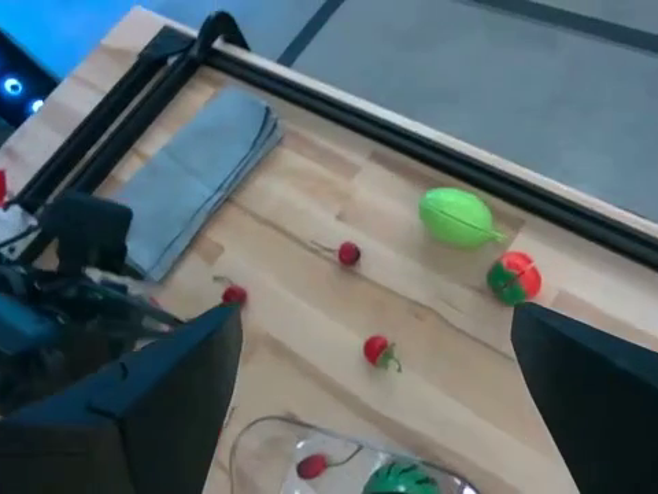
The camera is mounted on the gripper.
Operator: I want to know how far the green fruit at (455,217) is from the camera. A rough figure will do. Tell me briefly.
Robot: The green fruit at (455,217) appears at a camera distance of 15 inches.
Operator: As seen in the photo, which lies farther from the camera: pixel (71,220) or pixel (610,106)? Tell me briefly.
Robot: Between pixel (71,220) and pixel (610,106), the more distant from the lens is pixel (610,106).
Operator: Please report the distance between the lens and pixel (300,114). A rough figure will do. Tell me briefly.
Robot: The distance between the lens and pixel (300,114) is 21 inches.
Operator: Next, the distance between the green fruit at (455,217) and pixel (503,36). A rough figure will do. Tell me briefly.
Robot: The green fruit at (455,217) and pixel (503,36) are 57 inches apart.
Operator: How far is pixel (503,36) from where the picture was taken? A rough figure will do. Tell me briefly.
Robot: In this image, the depth of pixel (503,36) is roughly 60 inches.
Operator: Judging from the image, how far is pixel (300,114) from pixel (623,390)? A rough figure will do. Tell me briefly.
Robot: Straight-line distance, pixel (300,114) to pixel (623,390): 19 inches.
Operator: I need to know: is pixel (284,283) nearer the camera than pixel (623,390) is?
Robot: no
